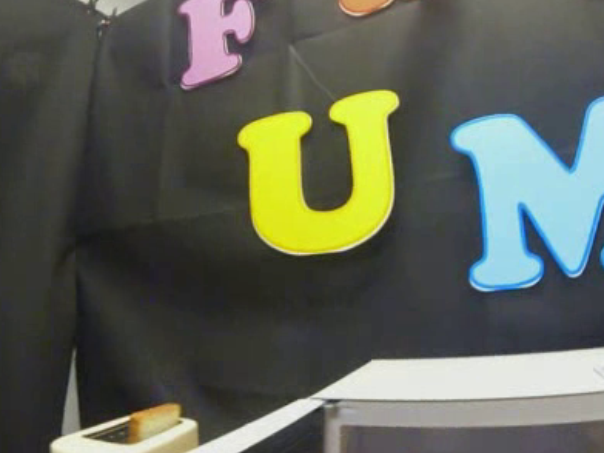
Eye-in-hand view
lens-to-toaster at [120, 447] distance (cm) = 48.5
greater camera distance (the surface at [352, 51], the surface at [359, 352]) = surface at [352, 51]
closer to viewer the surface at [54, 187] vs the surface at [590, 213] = surface at [590, 213]
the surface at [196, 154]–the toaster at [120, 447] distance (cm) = 68.6
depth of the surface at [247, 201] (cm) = 91.9
